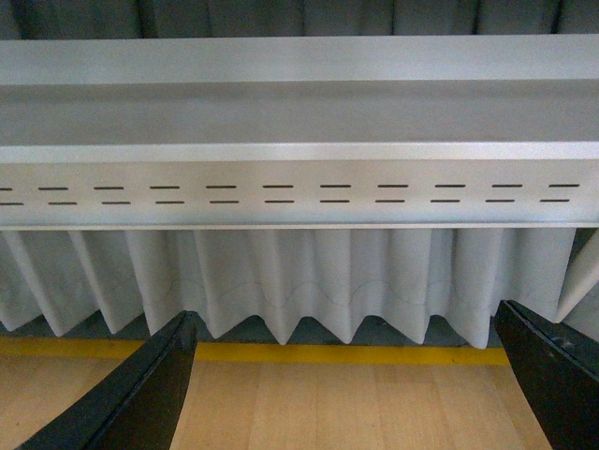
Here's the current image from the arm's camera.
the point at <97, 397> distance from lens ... 7.0 cm
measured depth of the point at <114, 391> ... 7.1 cm
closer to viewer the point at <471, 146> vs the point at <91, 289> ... the point at <471, 146>
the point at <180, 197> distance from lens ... 65.6 cm
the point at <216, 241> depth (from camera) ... 72.2 cm
